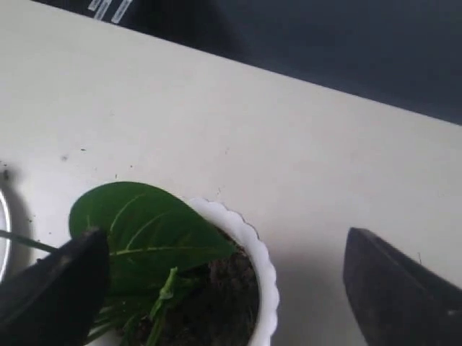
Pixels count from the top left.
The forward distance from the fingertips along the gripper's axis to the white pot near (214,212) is 11.3 centimeters.
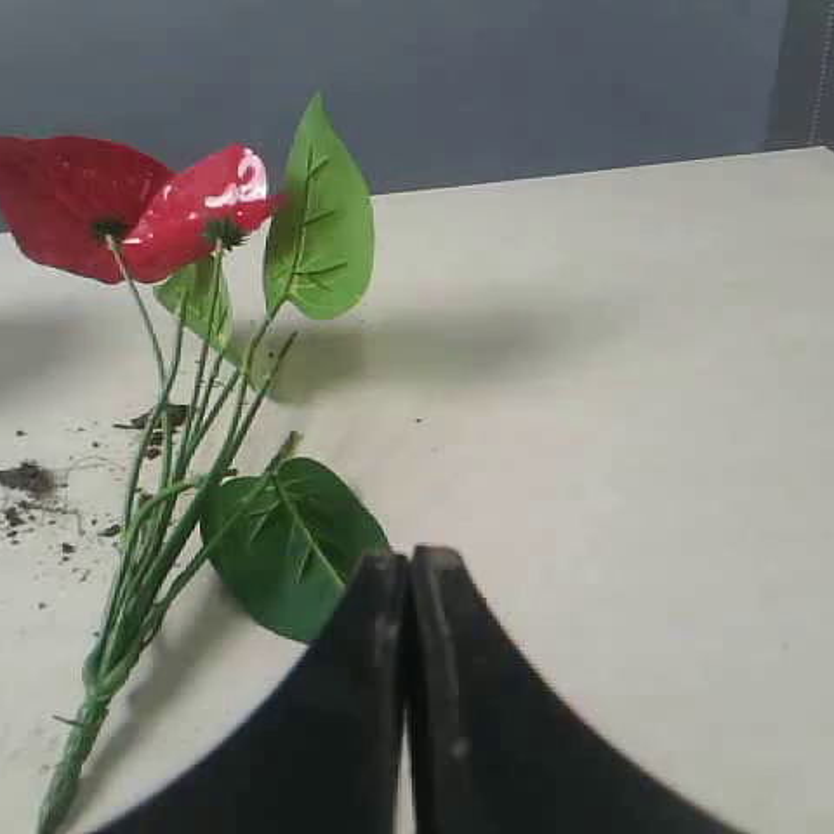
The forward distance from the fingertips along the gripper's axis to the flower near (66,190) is 34.6 centimeters.
